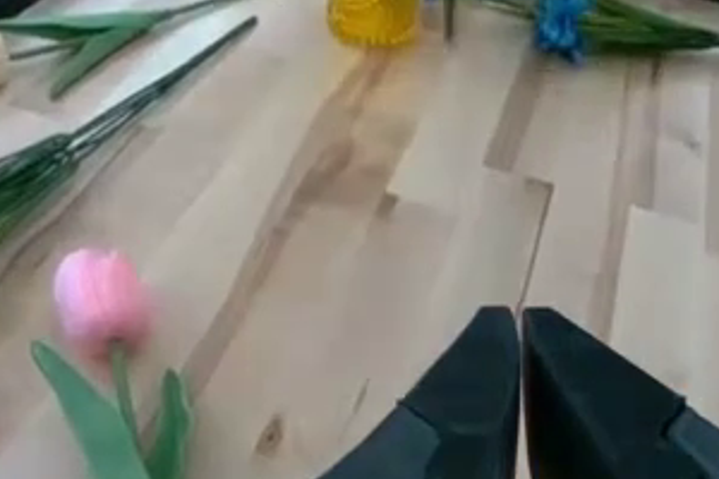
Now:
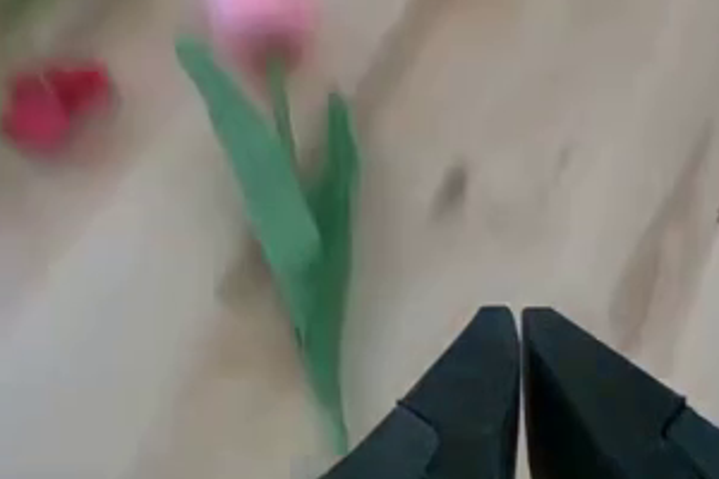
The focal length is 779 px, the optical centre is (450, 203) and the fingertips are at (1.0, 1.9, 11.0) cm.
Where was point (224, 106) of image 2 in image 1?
[72, 394]
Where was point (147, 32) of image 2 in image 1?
[8, 342]
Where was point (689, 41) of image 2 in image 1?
[455, 291]
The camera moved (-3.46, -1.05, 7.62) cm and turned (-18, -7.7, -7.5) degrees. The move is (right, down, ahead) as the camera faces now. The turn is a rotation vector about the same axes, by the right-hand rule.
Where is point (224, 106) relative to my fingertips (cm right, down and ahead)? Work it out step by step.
In image 1: (72, 394)
Lens distortion: small, but the point shifts too little to triangulate reliably
Depth by eye ≈ 24.4 cm
Right of the camera = (x - centre x) × depth / focal length = (224 - 450) × 24.4 / 779 = -7.1 cm
Down from the camera = (y - centre y) × depth / focal length = (106 - 203) × 24.4 / 779 = -3.0 cm
Offset = (right, down, depth) - fingertips = (-7.1, -3.0, 24.4) - (1.0, 1.9, 11.0) = (-8.1, -4.9, 13.4) cm
Would closing now pinch that exact spot? no
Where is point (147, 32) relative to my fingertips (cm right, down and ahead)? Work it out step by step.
In image 1: (8, 342)
Lens distortion: small, but the point shifts too little to triangulate reliably
Depth by eye ≈ 26.8 cm
Right of the camera = (x - centre x) × depth / focal length = (147 - 450) × 26.8 / 779 = -10.4 cm
Down from the camera = (y - centre y) × depth / focal length = (32 - 203) × 26.8 / 779 = -5.9 cm
Offset = (right, down, depth) - fingertips = (-10.4, -5.9, 26.8) - (1.0, 1.9, 11.0) = (-11.4, -7.8, 15.8) cm
Would closing now pinch that exact spot? no
